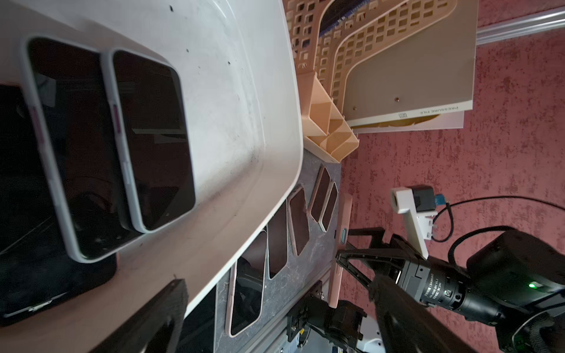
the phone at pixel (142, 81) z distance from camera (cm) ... 17.4
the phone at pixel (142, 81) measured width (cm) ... 6.6
